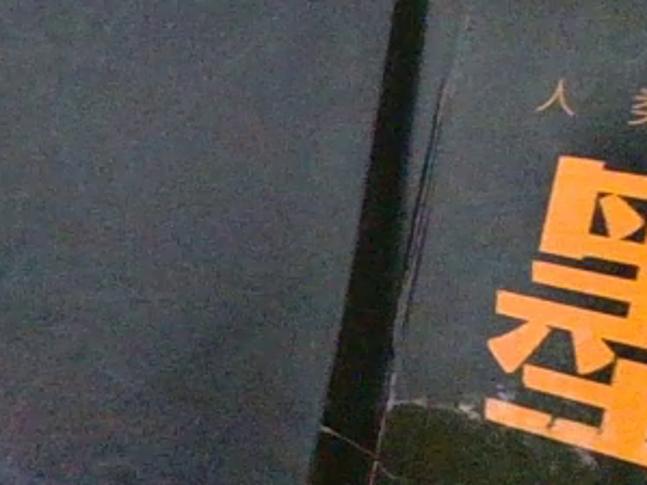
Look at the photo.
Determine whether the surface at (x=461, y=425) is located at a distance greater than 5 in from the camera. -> No
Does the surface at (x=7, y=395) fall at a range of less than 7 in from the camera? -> Yes
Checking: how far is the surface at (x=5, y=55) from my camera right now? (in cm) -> It's roughly 8.5 cm from the lens.
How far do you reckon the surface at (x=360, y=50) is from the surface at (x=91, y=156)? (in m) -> It's about 0.030 m.
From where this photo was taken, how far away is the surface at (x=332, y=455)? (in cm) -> That's 9.1 cm.
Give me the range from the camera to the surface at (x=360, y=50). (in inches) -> I'd estimate 3.4 in.
